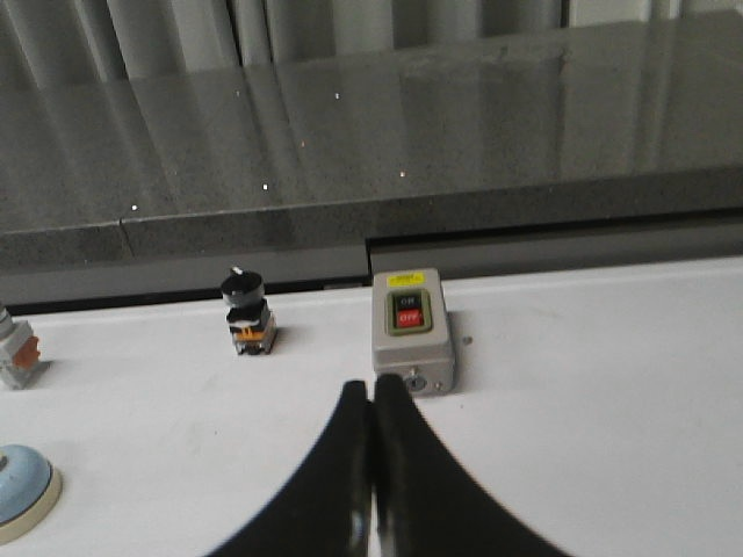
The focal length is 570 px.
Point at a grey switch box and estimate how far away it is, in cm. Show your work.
Position in the image: (411, 337)
Endpoints: (372, 334), (448, 330)
Apparent span = √((448 - 372)² + (334 - 330)²) = 76 px
True span ≈ 5.5 cm
Depth = focal length · true span / apparent span = 570 · 5.5 / 76 = 41.2 cm
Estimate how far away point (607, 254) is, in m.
0.56
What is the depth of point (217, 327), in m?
0.54
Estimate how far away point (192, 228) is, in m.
0.53
